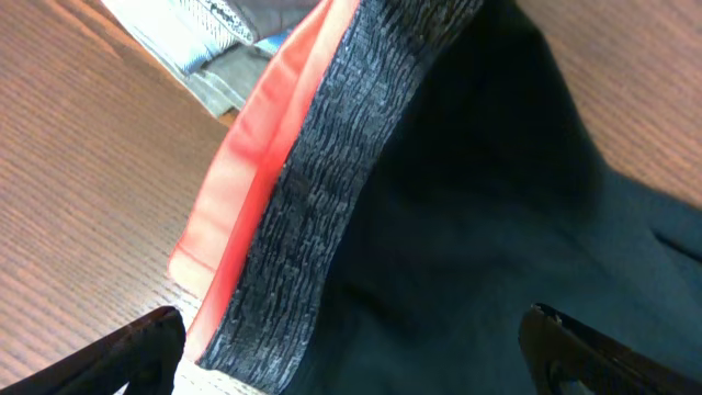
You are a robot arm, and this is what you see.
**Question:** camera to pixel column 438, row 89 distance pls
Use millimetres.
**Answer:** 189

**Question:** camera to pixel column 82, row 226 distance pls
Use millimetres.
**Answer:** 177

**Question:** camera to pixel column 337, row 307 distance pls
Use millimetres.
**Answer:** 183

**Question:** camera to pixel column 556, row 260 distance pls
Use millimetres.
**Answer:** 195

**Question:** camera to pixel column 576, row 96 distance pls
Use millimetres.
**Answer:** 200

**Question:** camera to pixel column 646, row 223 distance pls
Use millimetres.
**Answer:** 200

